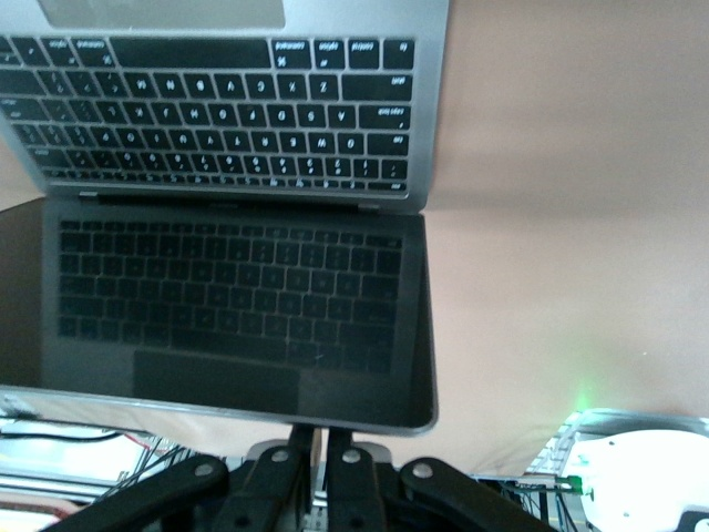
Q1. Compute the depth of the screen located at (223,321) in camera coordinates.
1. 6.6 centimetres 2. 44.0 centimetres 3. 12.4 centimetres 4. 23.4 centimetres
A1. 4

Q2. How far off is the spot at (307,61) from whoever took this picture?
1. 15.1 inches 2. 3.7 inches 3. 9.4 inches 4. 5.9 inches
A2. 3

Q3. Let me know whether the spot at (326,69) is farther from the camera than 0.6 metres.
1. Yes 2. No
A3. 2

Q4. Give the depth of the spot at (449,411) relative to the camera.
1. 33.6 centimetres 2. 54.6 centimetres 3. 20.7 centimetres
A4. 2

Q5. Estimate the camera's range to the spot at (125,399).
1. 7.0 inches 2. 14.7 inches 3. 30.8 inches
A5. 1

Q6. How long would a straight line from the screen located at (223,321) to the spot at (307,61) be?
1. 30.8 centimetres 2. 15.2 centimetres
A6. 2

